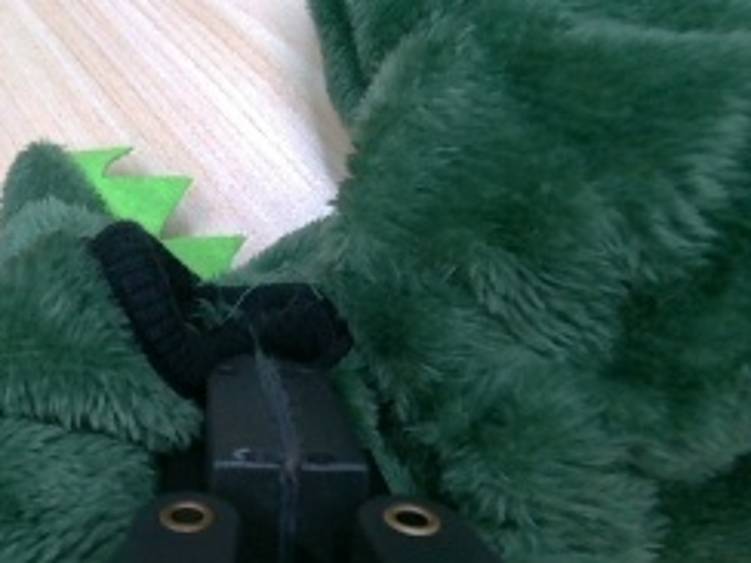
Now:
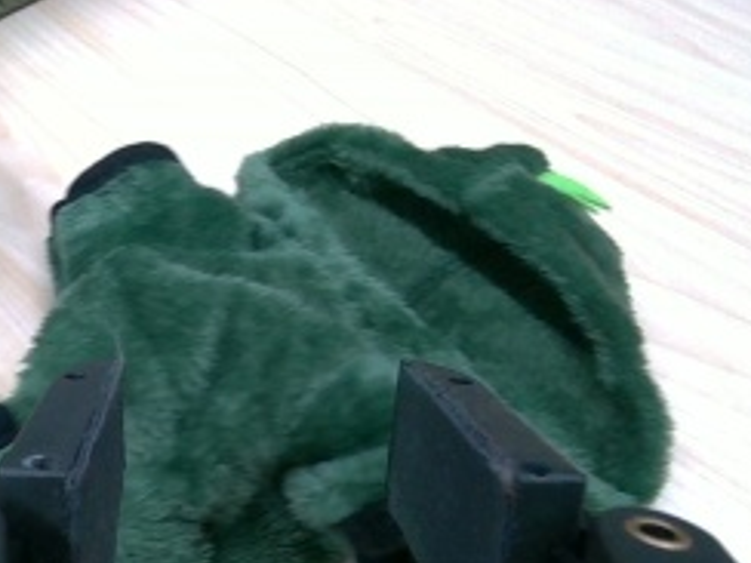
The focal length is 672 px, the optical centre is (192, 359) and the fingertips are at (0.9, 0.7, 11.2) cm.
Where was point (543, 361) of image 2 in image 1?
out of view
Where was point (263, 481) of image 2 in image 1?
out of view
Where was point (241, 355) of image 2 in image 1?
out of view
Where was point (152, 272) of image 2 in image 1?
[563, 32]
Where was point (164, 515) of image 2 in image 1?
[612, 460]
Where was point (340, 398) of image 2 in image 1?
out of view
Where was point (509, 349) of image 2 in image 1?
out of view
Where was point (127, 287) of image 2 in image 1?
[508, 60]
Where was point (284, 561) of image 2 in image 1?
out of view
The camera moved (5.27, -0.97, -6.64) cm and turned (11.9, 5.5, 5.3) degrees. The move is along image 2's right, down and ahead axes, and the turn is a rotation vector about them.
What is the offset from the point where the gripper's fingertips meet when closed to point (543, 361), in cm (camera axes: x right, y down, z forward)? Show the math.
Match in image 1: out of view, so can't triangulate
Depth: about 18.7 cm
Right of the camera = (x - centre x) * depth / focal length = (543 - 192) * 18.7 / 672 = 9.8 cm
Down from the camera = (y - centre y) * depth / focal length = (361 - 359) * 18.7 / 672 = 0.1 cm
From the fingertips = (right, down, depth) - fingertips = (9.8, 0.1, 18.7) - (0.9, 0.7, 11.2) = (8.9, -0.6, 7.5) cm
If I closed now, would that point be between the fingertips? no
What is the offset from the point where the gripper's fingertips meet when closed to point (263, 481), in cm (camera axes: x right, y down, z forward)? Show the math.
Match in image 1: out of view, so can't triangulate
Depth: about 14.9 cm
Right of the camera = (x - centre x) * depth / focal length = (263 - 192) * 14.9 / 672 = 1.6 cm
Down from the camera = (y - centre y) * depth / focal length = (481 - 359) * 14.9 / 672 = 2.7 cm
From the fingertips = (right, down, depth) - fingertips = (1.6, 2.7, 14.9) - (0.9, 0.7, 11.2) = (0.7, 2.0, 3.7) cm
If I closed now, would that point be between the fingertips? no
